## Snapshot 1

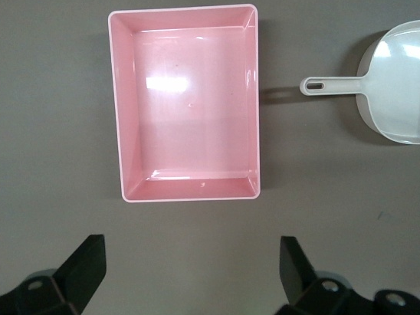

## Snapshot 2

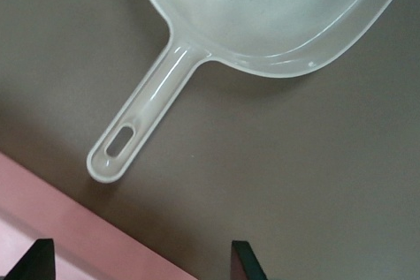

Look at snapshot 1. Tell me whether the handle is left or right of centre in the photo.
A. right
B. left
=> A.
